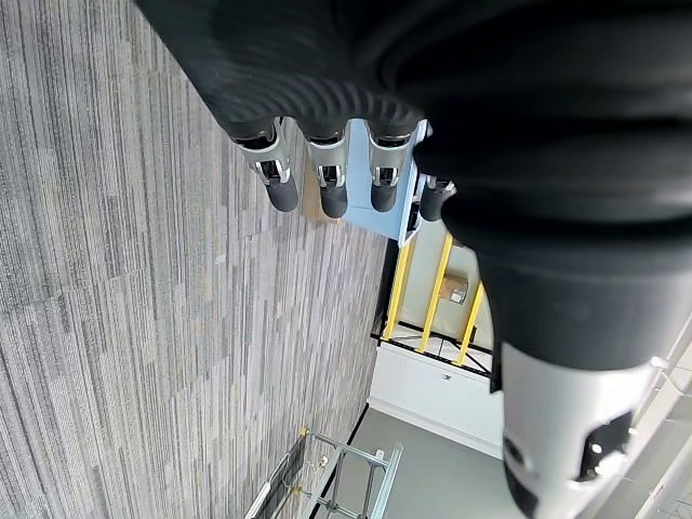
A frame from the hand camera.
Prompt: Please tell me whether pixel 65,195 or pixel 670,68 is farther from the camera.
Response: Pixel 65,195

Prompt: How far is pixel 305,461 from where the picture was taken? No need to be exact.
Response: 208 cm

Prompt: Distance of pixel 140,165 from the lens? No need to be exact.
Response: 64 cm

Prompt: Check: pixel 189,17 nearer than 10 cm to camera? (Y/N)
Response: Y

